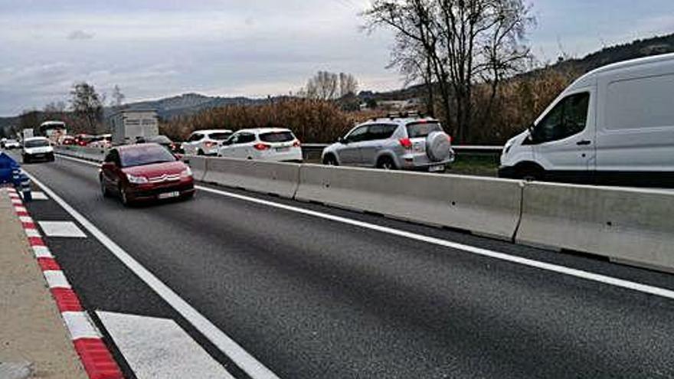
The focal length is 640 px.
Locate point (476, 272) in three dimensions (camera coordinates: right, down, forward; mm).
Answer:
(1540, 920, 7016)

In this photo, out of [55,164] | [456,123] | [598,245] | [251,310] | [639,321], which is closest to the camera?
[639,321]

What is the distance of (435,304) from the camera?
19.8 feet

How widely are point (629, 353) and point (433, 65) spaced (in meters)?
29.5

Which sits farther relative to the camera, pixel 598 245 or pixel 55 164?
pixel 55 164

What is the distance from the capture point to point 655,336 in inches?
194

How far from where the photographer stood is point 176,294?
6906 millimetres

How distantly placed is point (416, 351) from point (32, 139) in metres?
48.9

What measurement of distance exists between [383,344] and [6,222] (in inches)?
375

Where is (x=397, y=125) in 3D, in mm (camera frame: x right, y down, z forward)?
(1673, -1768, 17500)

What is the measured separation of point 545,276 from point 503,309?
3.92 feet

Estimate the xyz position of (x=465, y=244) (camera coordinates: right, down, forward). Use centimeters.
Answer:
(170, 73, 845)

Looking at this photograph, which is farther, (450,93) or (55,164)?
(55,164)

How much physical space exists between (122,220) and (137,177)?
220cm

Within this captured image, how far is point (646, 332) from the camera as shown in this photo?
16.4ft

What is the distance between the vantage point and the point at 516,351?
15.7 feet

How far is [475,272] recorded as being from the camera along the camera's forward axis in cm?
705

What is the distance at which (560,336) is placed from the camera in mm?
5047

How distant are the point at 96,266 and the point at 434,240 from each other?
4.61m

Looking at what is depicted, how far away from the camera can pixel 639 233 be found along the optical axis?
22.8ft

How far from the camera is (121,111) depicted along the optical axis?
4116 cm

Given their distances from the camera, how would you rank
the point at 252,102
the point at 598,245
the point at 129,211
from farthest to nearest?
the point at 252,102
the point at 129,211
the point at 598,245

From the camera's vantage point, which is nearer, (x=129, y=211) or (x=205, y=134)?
(x=129, y=211)
